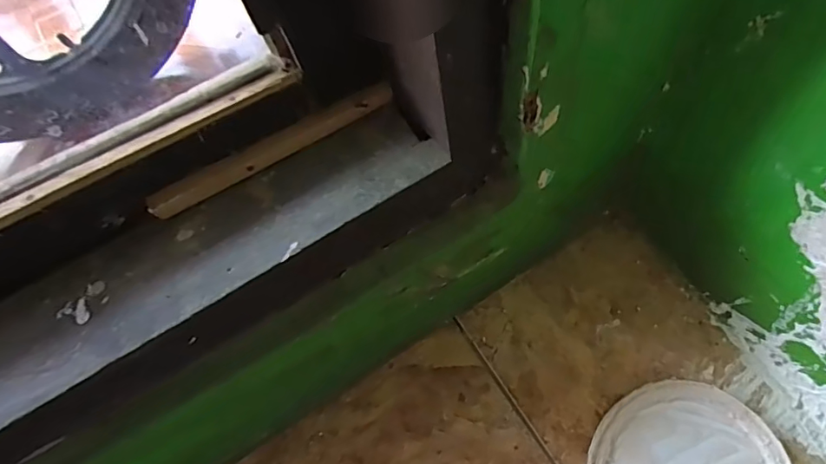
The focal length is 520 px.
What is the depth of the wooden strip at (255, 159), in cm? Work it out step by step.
Endpoints: (148, 213), (391, 91)
Physical size ≈ 18.1 cm
Size in pixels = √((391 - 148)² + (213 - 91)²) = 272 px
Depth = focal length × physical size / size in pixels = 520 × 18.1 / 272 = 34.6 cm
